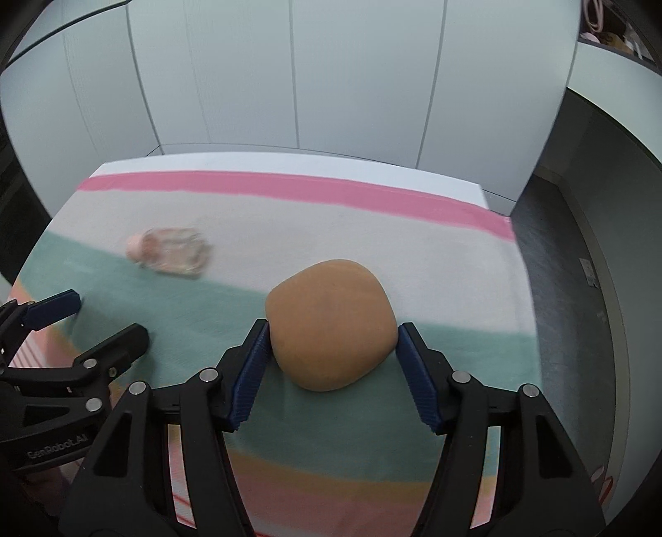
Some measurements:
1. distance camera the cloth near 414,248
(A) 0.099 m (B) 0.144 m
B
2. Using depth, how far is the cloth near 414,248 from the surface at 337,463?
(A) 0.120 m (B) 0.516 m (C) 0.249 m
A
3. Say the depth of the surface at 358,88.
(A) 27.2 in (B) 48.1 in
A
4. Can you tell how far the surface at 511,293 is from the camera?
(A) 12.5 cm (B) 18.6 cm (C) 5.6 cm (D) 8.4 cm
A
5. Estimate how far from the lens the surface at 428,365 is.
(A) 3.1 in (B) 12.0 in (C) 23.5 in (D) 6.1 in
A
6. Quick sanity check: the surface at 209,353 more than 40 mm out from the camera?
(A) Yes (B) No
A
